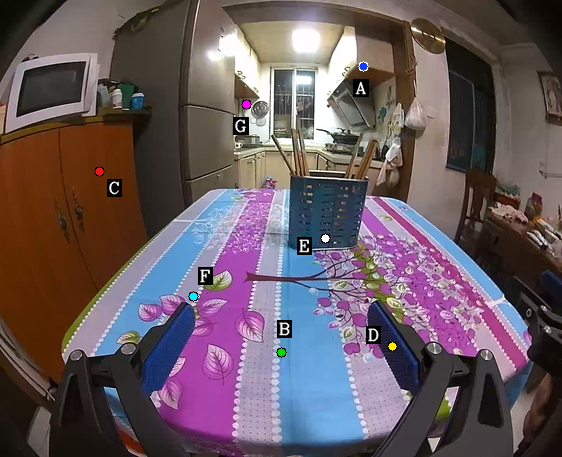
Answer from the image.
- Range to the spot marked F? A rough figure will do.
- 29 cm
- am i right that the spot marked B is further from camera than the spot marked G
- no
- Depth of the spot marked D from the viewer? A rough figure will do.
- 8 cm
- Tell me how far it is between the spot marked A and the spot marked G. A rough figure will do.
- 232 cm
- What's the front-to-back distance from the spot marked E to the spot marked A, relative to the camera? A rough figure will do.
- 88 cm
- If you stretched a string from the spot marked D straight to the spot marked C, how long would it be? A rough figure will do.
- 94 cm
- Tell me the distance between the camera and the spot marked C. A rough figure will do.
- 58 cm
